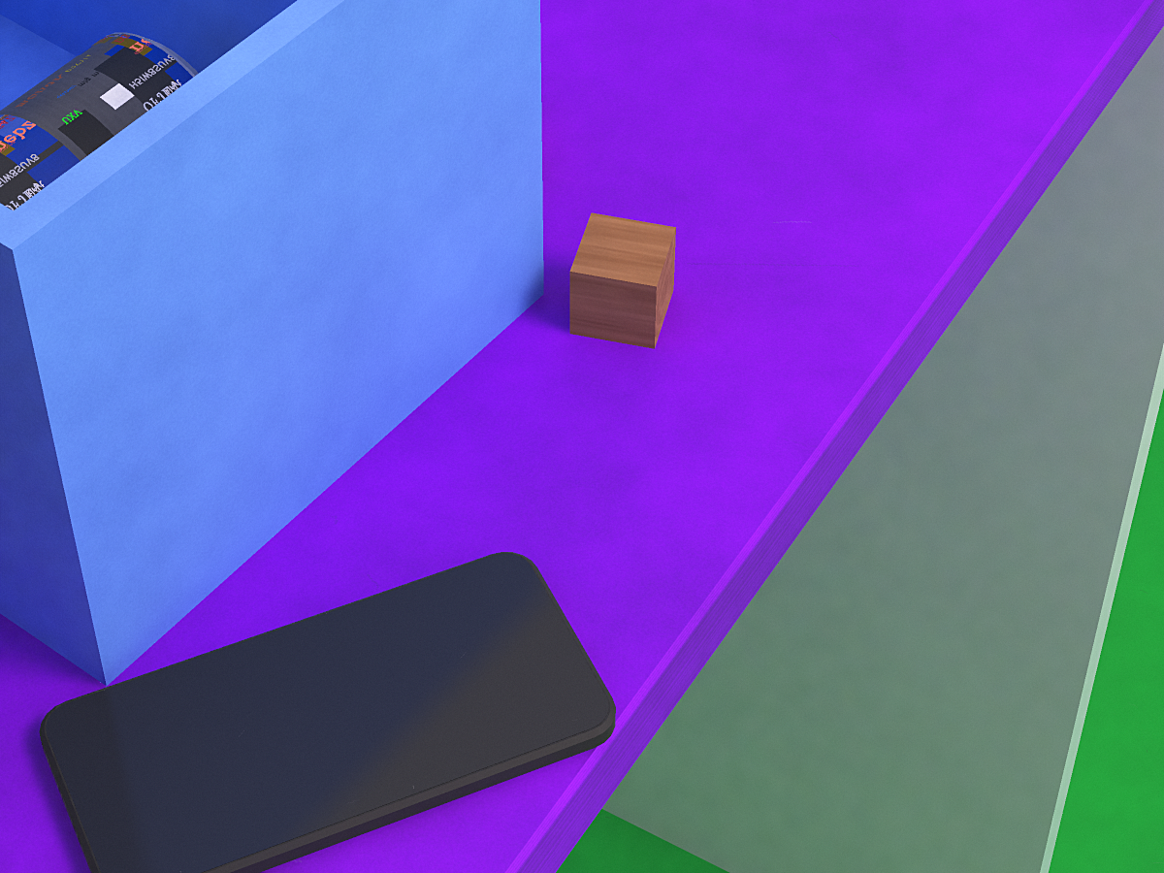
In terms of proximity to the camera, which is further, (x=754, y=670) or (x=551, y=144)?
(x=754, y=670)

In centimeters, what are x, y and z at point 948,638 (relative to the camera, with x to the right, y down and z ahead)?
(19.7, 10.9, 142.4)

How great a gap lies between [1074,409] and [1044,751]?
0.262m

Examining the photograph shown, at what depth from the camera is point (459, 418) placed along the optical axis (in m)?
0.820

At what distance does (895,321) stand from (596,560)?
0.138 meters

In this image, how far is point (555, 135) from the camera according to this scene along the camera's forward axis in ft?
2.985

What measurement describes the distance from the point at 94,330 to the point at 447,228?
0.150 meters

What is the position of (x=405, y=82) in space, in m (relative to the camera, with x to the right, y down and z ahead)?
(-0.049, -0.097, 0.731)

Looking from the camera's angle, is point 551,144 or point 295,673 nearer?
point 295,673

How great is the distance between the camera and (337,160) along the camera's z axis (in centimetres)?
72.1

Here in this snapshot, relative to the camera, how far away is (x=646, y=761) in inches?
65.71

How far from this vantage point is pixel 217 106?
665 mm

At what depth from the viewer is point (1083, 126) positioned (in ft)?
3.102

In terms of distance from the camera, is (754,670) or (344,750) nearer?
(344,750)

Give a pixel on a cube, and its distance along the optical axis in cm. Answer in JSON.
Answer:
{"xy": [622, 280], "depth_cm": 82.2}

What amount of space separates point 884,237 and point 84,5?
28.4 centimetres

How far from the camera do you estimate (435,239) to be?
2.572 ft

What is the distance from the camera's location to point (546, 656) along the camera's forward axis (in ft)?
2.453
